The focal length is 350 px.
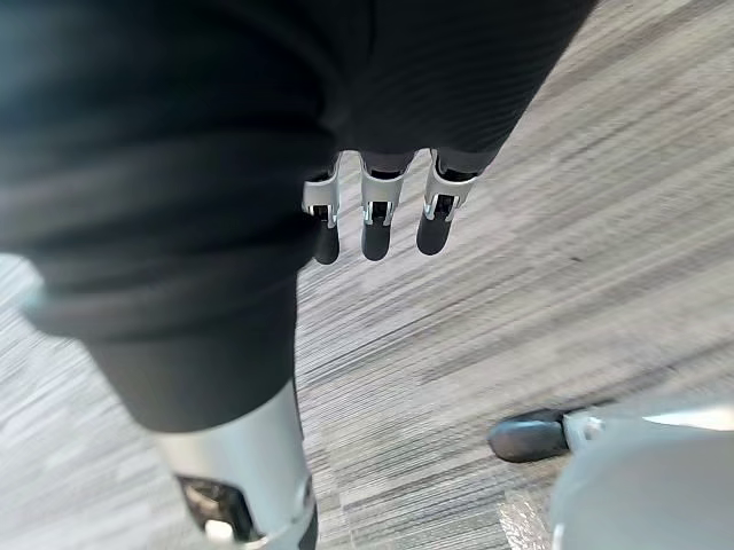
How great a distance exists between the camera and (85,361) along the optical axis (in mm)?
979

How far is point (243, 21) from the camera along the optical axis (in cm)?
4.2

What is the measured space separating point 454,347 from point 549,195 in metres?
0.292

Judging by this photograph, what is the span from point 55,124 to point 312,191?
100 millimetres

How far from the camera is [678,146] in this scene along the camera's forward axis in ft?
1.657

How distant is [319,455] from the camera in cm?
64.8

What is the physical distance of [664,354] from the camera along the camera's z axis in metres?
0.472

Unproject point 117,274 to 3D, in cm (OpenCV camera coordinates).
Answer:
(-3.4, -0.2, 4.9)

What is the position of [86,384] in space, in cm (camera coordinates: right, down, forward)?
(-75.3, 26.4, 96.0)

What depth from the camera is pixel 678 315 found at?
47.2cm

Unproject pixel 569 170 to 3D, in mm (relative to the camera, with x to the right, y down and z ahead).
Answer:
(340, -192, 559)

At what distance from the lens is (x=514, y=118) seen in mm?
88

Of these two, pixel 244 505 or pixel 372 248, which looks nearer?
pixel 244 505

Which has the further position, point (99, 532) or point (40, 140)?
point (99, 532)

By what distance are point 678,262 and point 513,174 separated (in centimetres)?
26.6

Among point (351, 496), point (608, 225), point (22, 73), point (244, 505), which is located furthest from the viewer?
point (351, 496)

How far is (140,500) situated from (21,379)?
0.676 m

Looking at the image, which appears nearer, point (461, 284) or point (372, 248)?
point (372, 248)

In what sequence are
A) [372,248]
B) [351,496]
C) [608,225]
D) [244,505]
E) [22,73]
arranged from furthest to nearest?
[351,496] → [608,225] → [372,248] → [244,505] → [22,73]

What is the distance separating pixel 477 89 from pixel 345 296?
61.2 cm

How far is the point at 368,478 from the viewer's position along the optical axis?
60.6cm

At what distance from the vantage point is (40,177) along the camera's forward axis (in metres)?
0.042

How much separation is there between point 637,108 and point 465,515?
68.7cm
